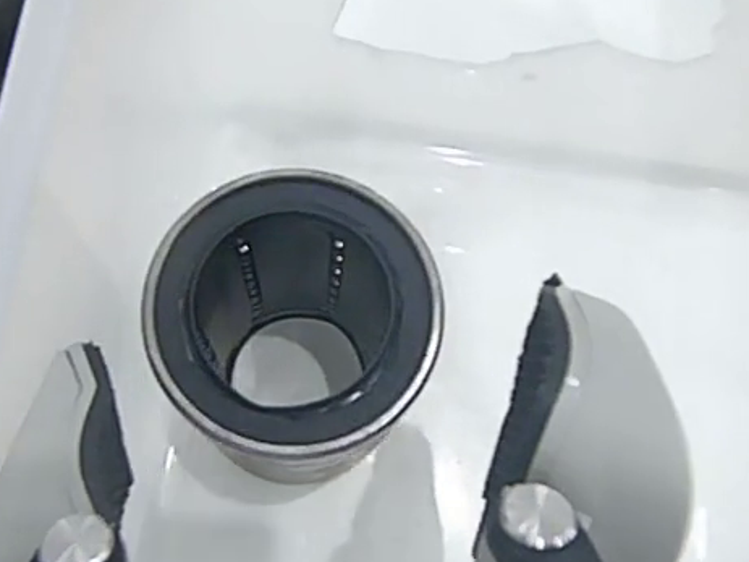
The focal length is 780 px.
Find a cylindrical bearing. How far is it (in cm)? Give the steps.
Location: (303, 243)
Opposite edges: (188, 210), (397, 419)
Size in the image = √((397 − 188)² + (419 − 210)²) = 296 px
Actual size ≈ 5.7 cm
Distance from the camera = focal length × actual size / size in the image = 780 × 5.7 / 296 = 15.0 cm
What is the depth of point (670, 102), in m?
0.184
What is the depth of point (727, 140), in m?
0.195
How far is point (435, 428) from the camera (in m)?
0.198
